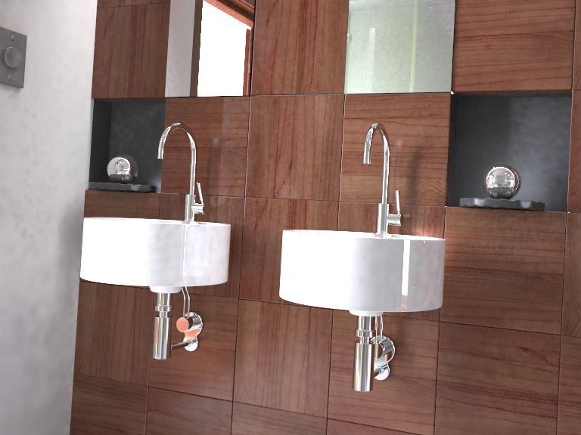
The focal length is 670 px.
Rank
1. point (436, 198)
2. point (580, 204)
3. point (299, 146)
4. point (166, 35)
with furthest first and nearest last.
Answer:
point (166, 35) → point (299, 146) → point (436, 198) → point (580, 204)

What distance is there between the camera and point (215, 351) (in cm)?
214

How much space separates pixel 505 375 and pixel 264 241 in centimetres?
80

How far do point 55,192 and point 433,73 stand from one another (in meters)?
1.28

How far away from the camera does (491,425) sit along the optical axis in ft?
5.82

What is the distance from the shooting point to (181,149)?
2.20 m

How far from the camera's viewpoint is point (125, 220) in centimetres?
213

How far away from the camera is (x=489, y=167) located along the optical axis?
176 centimetres

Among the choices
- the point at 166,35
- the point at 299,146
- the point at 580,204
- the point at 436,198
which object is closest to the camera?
the point at 580,204

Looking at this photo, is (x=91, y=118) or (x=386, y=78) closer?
(x=386, y=78)

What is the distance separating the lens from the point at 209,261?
6.12ft

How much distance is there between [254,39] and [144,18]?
1.44 feet

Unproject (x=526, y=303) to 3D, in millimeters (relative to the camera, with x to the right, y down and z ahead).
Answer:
(621, 228, 1738)

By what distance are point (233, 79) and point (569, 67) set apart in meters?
1.00

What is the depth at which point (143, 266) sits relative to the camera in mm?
1779

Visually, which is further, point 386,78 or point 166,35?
point 166,35

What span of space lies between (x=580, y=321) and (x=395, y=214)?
0.55 metres

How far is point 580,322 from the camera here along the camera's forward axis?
66.2 inches

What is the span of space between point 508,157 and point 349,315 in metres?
0.64

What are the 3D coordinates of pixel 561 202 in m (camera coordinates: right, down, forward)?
(0.75, -0.04, 1.81)

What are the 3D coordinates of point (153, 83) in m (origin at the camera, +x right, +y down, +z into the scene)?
(-0.46, -0.45, 2.26)

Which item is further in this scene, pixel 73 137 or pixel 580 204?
pixel 73 137

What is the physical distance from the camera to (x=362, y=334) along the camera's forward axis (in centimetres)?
174
